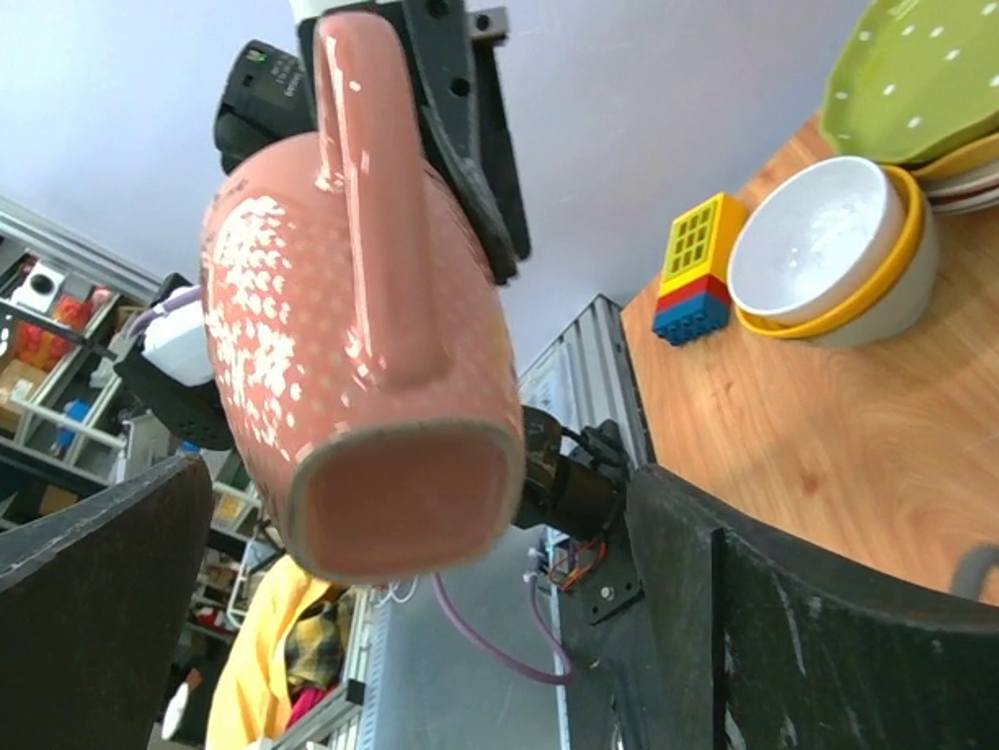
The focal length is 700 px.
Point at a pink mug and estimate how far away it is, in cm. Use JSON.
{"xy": [363, 360], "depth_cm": 13.3}
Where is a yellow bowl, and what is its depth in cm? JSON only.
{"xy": [839, 316], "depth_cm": 40.3}
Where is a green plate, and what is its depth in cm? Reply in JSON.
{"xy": [949, 61], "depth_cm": 42.8}
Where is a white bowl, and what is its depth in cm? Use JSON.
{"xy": [820, 234], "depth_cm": 44.9}
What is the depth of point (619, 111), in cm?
70.8
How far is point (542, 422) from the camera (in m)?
0.582
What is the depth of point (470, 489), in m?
0.149
